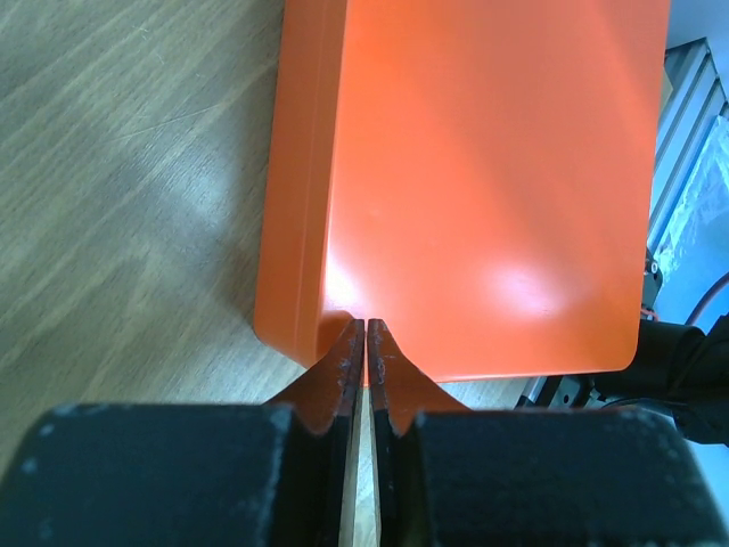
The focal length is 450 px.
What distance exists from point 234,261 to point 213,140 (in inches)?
2.06

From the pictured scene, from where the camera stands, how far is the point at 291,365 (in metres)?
0.214

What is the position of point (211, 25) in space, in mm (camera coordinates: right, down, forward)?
(-66, -104, 186)

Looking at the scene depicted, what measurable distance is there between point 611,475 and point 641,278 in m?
0.258

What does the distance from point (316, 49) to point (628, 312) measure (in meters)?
0.209

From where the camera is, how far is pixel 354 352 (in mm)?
113

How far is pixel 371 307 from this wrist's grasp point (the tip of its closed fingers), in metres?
0.008

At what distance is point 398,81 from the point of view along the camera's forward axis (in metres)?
0.156

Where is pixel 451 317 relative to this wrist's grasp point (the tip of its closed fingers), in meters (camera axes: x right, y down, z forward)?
(0.035, 0.000, 0.023)

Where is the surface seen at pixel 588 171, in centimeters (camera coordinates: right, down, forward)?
(10.9, -4.9, 21.6)

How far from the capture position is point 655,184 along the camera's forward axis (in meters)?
0.382

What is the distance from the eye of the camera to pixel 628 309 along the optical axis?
0.792 feet

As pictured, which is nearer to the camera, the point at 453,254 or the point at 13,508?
the point at 13,508

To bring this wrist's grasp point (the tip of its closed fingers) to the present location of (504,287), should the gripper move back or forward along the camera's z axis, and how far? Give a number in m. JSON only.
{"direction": "forward", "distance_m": 0.038}

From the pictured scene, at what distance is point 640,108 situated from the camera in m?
0.239

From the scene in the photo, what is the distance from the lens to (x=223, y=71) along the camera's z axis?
0.622ft

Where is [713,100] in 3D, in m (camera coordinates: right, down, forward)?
(0.338, -0.166, 0.428)

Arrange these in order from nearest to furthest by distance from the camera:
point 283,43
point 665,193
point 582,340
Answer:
point 283,43 → point 582,340 → point 665,193

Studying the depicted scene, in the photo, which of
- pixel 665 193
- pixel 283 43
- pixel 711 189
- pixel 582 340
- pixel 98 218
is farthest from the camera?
pixel 711 189

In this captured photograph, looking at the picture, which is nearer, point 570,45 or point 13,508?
point 13,508

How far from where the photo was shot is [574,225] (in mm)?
212

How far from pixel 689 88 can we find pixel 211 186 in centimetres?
45.0

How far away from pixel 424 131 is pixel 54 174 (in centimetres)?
13.6

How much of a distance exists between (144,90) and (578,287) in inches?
8.32

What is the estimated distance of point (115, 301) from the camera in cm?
17.3

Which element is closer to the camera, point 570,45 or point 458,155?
point 458,155

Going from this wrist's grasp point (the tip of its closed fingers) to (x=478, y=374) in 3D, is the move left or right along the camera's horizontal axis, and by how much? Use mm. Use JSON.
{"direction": "right", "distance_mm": 48}
